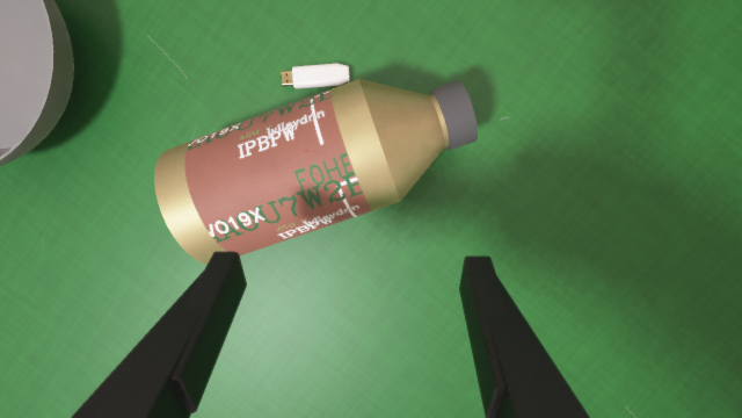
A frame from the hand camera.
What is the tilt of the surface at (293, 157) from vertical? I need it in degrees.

85°

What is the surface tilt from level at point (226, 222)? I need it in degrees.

26°

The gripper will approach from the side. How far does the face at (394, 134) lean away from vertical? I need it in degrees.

58°

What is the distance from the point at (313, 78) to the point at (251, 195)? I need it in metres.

0.08 m

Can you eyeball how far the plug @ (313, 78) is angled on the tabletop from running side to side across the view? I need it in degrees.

3°

